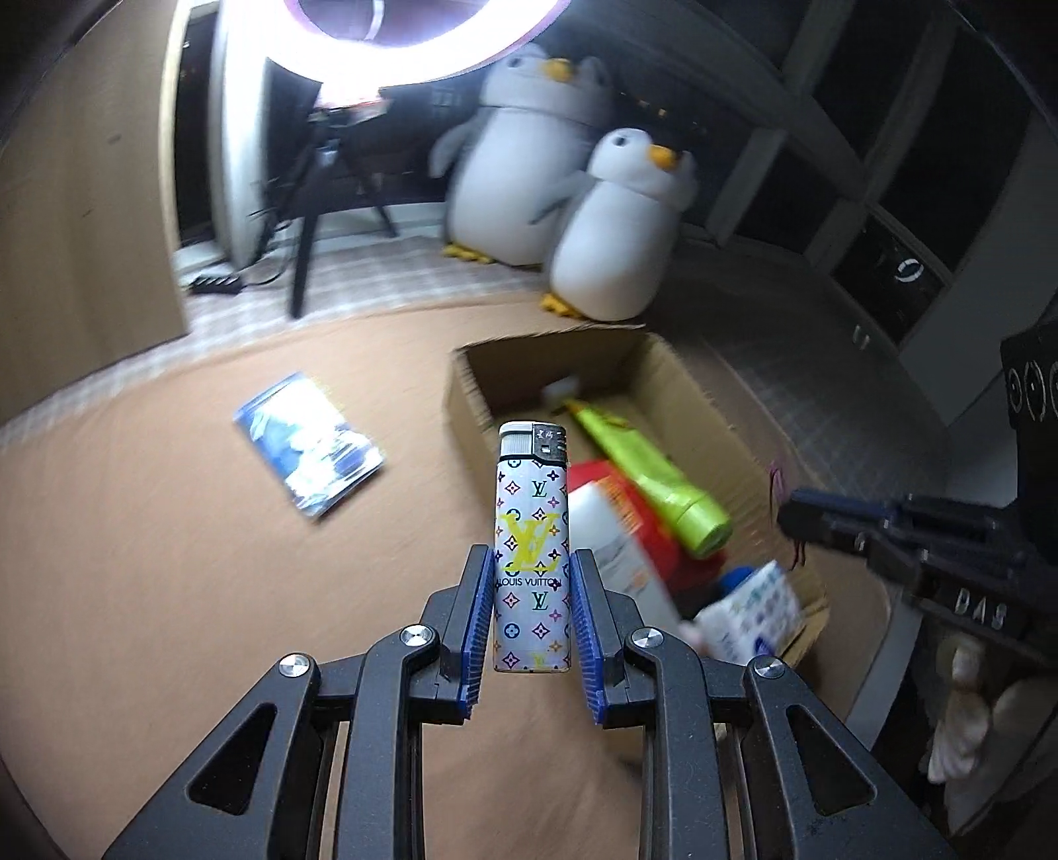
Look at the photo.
Looking at the white patterned lighter, how wide is it? Use inches. A rough figure will do.
1

